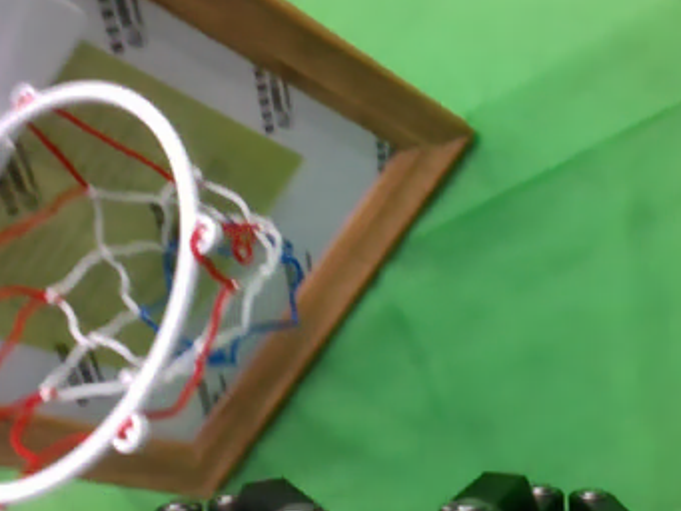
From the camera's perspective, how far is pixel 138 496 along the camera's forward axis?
0.55m

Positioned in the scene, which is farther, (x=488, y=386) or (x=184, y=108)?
(x=488, y=386)

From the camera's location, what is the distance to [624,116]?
446 mm

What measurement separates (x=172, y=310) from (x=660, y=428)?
271 mm

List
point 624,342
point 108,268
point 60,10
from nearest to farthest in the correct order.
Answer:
point 60,10
point 108,268
point 624,342

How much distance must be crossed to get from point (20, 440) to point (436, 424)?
204mm

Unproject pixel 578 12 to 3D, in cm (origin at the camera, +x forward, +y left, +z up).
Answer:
(45.7, -12.2, 12.5)

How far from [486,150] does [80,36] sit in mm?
214

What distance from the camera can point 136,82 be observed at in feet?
1.25

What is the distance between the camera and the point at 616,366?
44.5 centimetres

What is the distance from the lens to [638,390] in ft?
1.44

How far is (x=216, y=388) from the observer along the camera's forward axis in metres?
0.49

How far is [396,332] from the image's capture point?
491mm

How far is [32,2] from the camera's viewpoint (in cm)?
34.4

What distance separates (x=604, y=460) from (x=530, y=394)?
0.05 m

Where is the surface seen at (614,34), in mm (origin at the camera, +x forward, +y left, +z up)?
(449, -139, 112)

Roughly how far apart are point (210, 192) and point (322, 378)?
139mm

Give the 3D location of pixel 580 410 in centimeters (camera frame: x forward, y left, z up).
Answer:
(45.1, -12.1, -7.8)

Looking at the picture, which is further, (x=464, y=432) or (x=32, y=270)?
(x=464, y=432)

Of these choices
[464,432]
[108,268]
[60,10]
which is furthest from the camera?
[464,432]

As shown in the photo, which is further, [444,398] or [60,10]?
[444,398]

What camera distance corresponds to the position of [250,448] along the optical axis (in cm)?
51.6

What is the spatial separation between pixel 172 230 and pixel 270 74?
85 mm
